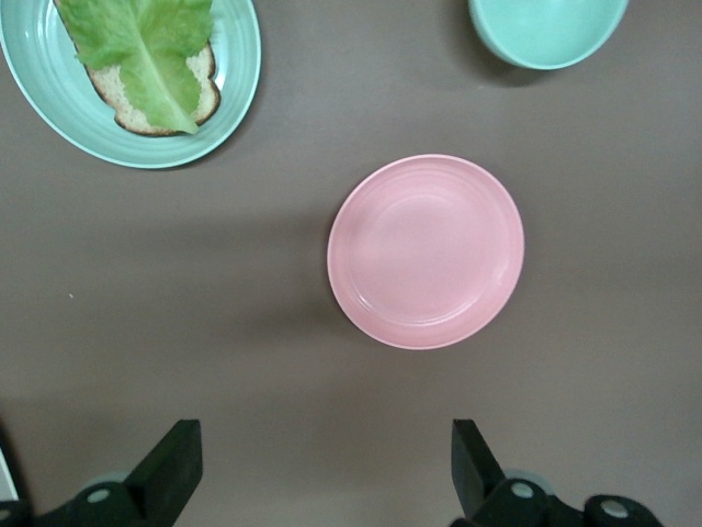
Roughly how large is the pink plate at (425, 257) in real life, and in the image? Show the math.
True span ≈ 19.6 cm
Edge pixels: (328, 251), (522, 251)
Apparent span = 522 − 328 = 194 px
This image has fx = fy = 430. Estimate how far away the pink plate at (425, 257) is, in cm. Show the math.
Depth = focal length × true span / apparent span = 430 × 19.6 / 194 = 43.4 cm
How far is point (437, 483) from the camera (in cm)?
52.1
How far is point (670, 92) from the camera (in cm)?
42.5
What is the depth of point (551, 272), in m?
0.464
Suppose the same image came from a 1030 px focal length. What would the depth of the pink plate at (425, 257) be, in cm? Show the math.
Depth = focal length × true span / apparent span = 1030 × 19.6 / 194 = 104.1 cm
